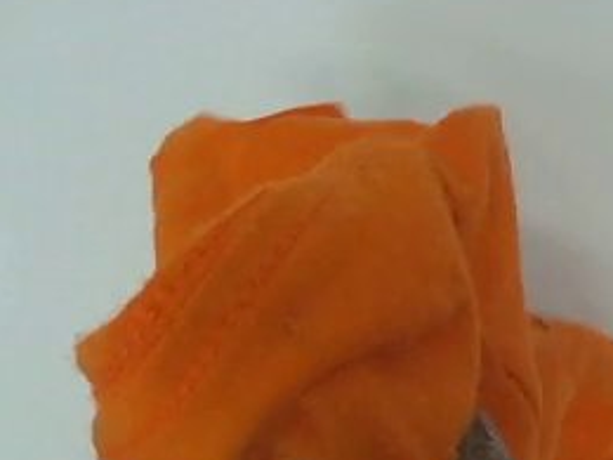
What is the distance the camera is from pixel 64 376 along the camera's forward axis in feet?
1.867

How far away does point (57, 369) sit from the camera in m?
0.571

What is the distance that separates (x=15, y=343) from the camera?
22.87 inches

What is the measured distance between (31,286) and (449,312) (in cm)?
50.3

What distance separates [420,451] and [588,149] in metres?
0.454

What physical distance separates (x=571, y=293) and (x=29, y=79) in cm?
36.2

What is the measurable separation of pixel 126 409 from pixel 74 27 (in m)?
0.544

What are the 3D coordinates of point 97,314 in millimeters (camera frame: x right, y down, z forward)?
(-123, 52, 573)

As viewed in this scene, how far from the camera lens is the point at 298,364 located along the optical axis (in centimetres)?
10.9

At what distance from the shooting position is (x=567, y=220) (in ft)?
1.724

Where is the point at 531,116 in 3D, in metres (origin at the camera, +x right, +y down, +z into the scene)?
(0.134, -0.067, 0.544)

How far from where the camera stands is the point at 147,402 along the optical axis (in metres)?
0.110

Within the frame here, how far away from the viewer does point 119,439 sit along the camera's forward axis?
110 mm

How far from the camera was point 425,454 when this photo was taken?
110 millimetres

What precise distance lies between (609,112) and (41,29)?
0.359m

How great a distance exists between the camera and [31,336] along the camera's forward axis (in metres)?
0.579

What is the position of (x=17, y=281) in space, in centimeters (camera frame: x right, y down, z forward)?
(-17.2, 3.3, 58.9)
